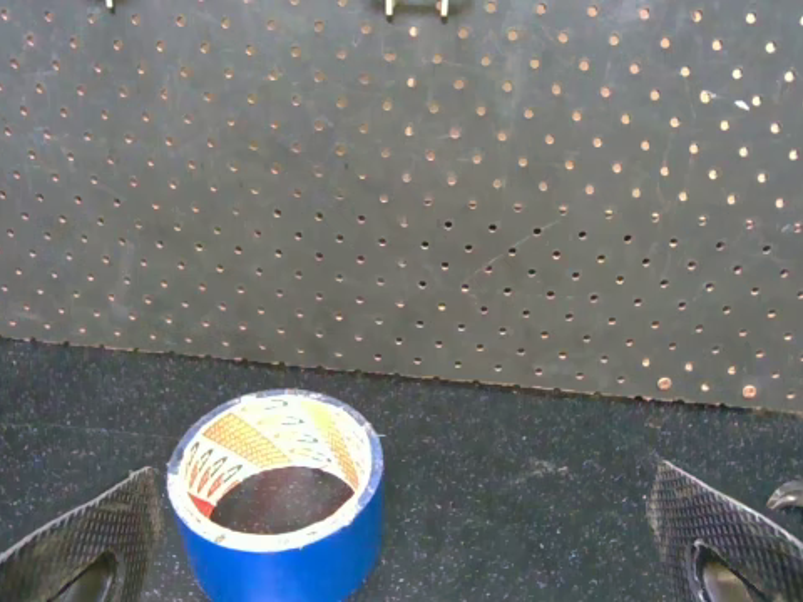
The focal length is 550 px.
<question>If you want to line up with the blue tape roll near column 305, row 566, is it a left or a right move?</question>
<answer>left</answer>
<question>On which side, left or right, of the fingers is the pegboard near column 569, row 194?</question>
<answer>right</answer>
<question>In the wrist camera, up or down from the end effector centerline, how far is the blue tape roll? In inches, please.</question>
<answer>down 4.3</answer>
